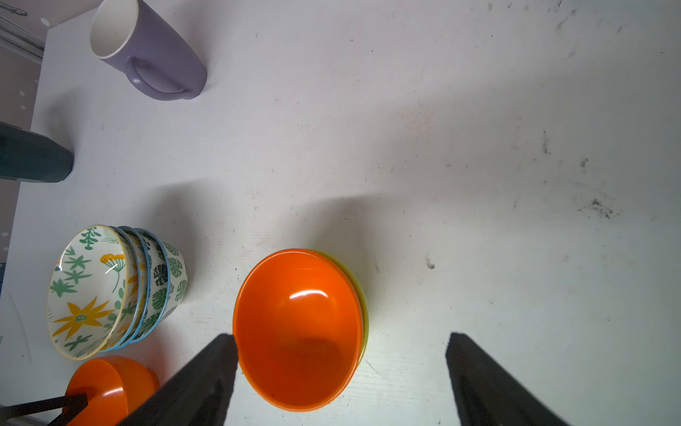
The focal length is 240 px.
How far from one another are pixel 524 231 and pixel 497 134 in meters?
0.090

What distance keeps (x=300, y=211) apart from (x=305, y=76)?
0.531 feet

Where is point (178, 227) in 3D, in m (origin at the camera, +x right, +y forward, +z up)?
(-0.224, 0.330, -0.021)

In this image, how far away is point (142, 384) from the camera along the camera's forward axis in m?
0.275

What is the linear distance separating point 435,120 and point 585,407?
261 mm

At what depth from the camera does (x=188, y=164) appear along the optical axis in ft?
1.119

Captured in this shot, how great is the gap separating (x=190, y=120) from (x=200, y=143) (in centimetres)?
4.2

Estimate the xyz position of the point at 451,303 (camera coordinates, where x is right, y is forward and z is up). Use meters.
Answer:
(0.104, 0.225, -0.081)

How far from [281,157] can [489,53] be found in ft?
0.819

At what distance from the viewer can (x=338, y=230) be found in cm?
26.5

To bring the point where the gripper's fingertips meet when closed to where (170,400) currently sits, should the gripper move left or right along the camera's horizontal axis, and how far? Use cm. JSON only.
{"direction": "left", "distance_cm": 4.6}

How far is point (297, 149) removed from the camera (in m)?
0.294

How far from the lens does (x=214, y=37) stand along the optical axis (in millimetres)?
360

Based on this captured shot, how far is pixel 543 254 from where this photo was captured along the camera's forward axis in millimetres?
210

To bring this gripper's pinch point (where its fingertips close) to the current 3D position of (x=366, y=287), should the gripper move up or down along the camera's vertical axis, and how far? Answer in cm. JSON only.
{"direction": "down", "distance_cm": 2.4}

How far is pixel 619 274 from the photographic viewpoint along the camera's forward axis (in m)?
0.194

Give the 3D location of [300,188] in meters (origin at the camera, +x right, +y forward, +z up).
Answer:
(-0.048, 0.285, 0.025)

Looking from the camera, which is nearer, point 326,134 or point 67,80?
point 326,134

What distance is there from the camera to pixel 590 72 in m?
0.218

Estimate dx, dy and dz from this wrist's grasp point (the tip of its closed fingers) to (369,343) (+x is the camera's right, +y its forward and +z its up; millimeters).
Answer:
(29, 146, -74)

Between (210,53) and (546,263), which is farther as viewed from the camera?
(210,53)

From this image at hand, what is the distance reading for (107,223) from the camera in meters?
0.372

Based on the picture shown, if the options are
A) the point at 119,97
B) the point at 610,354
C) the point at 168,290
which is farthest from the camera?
the point at 119,97

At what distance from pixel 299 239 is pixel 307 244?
0.011 meters

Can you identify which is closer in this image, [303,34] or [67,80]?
[303,34]

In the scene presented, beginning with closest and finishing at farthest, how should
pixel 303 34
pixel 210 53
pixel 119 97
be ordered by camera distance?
pixel 303 34 → pixel 210 53 → pixel 119 97

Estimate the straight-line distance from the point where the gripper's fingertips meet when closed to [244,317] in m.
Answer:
0.139
